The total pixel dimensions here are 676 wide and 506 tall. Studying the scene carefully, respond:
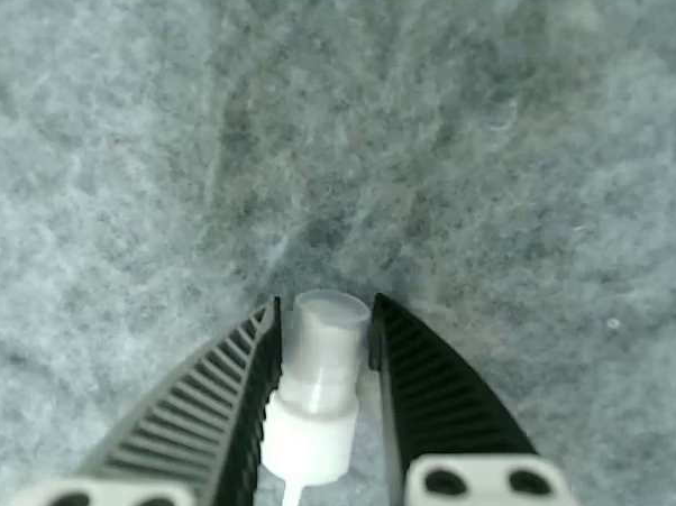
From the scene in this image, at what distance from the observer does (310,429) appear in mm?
123

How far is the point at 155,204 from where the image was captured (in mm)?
111

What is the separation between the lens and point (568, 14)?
0.098m

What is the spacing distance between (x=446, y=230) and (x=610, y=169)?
1.45 inches

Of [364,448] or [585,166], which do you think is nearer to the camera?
[585,166]

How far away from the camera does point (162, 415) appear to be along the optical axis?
0.300ft

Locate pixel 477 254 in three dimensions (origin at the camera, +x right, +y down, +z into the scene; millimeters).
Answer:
(32, 0, 115)

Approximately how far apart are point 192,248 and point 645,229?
0.102 metres

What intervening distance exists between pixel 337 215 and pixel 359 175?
0.010 m

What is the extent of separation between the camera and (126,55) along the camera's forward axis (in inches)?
3.93

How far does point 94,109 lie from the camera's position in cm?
10.4

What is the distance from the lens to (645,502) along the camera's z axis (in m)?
0.143

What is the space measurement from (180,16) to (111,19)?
1.3 cm

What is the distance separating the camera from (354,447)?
0.142m

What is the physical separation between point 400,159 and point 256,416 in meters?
0.061

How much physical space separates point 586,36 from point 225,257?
88mm

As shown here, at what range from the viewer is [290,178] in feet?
0.356

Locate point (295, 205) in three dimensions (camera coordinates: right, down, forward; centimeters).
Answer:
(-0.9, -1.0, 11.1)

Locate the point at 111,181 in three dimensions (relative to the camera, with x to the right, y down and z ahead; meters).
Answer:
(-0.049, -0.015, 0.109)

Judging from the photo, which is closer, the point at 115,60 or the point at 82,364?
the point at 115,60

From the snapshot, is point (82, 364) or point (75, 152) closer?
point (75, 152)
